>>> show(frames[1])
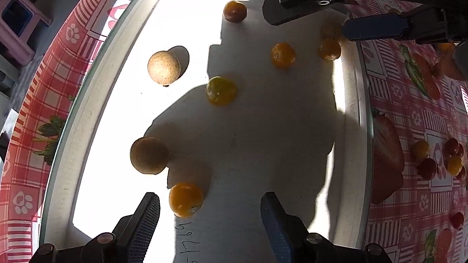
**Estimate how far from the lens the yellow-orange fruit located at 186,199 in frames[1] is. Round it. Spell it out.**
Thirteen centimetres

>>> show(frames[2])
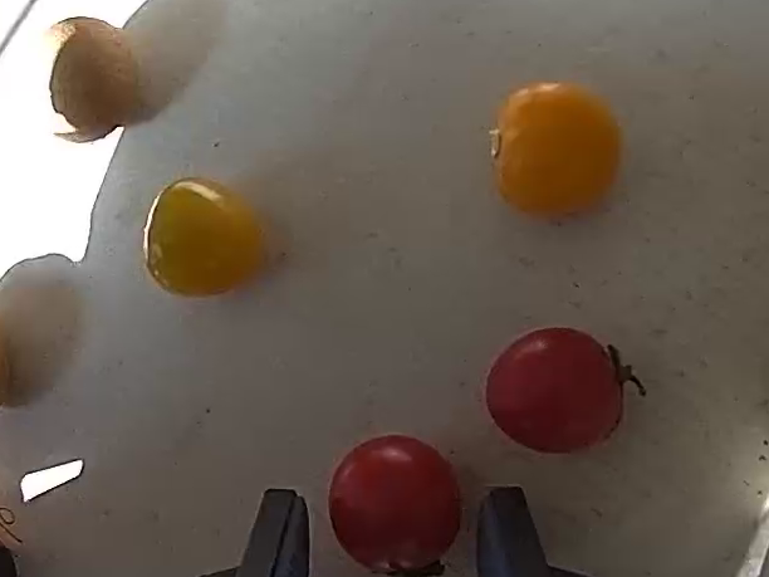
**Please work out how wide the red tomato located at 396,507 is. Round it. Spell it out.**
Two centimetres

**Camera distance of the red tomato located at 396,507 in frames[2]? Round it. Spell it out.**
Twelve centimetres

